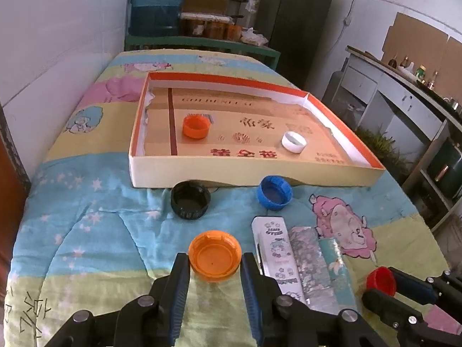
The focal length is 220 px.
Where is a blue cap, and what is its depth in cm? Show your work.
Location: (274, 194)
Edges: (260, 182), (287, 203)
Apparent span = √((287 - 260)² + (203 - 182)²) = 34 px
Physical span ≈ 3.0 cm
Distance from the camera = focal length × physical span / apparent span = 220 × 3.0 / 34 = 19.4 cm
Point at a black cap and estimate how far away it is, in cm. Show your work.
Location: (189, 195)
Edges: (170, 200), (210, 200)
Apparent span = 210 - 170 = 40 px
Physical span ≈ 3.0 cm
Distance from the camera = focal length × physical span / apparent span = 220 × 3.0 / 40 = 16.5 cm
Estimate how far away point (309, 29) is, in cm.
153.0
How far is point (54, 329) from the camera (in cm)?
8.8
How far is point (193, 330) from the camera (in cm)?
11.1
